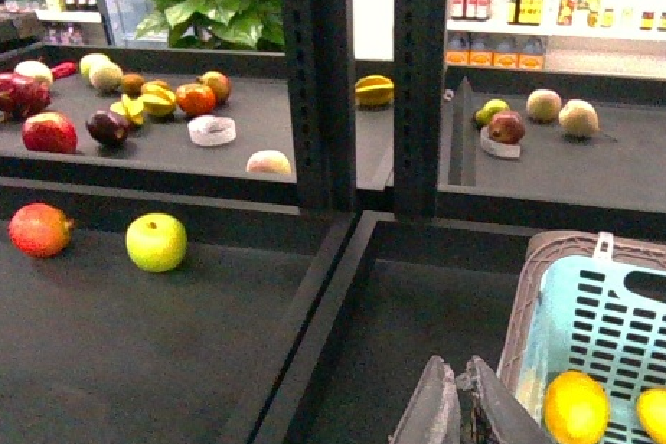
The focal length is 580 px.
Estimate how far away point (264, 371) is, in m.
0.591
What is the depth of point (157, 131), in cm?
128.5
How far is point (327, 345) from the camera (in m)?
0.640
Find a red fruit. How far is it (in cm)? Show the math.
Position in the image: (41, 229)
Edge pixels: (19, 208), (61, 251)
Apparent size = sqrt((61 - 19)^2 + (251 - 208)^2) = 60 px
Real size: about 8.7 cm
Depth = focal length * real size / apparent size = 580 * 8.7 / 60 = 84.1 cm
